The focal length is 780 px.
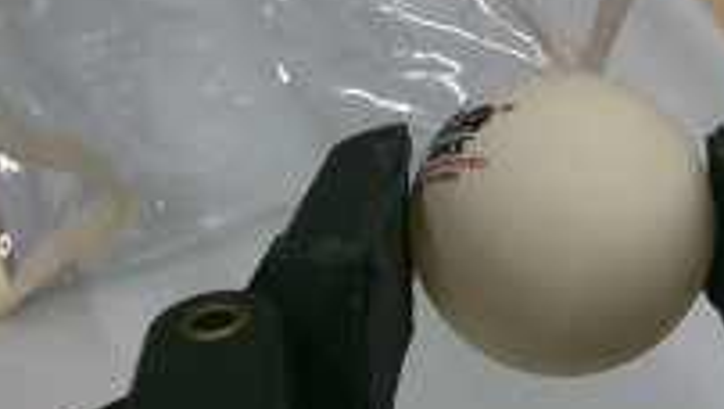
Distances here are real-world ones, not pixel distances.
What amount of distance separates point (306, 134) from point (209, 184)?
0.136 ft

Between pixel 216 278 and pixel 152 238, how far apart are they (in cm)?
2.7

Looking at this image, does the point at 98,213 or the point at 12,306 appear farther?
the point at 12,306

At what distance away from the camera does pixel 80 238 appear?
0.250 metres

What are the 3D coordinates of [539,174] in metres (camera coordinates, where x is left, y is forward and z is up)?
(-0.017, 0.072, 0.003)

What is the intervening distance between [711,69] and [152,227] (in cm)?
25.5

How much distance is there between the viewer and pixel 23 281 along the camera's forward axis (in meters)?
0.262

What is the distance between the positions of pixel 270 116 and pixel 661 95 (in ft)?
0.569

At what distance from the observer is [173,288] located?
28.4 centimetres

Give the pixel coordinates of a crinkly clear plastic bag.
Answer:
(184, 16)

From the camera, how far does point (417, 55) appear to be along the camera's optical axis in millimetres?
337

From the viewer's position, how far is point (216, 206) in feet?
0.980

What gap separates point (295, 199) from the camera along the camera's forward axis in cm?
30.2

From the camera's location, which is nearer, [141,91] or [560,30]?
[141,91]

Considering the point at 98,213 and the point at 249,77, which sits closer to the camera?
the point at 98,213

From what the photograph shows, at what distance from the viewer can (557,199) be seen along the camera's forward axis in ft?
0.234

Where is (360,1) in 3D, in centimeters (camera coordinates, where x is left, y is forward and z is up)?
(0.0, 34.9, 9.1)

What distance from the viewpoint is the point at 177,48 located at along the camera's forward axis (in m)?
0.330
